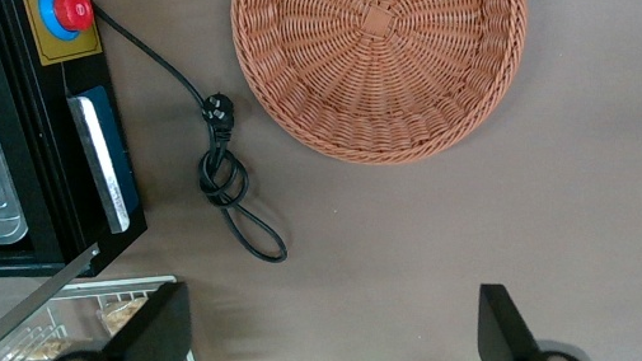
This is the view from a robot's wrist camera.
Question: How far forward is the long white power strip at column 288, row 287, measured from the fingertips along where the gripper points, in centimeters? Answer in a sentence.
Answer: I don't see the long white power strip anywhere in the frame.

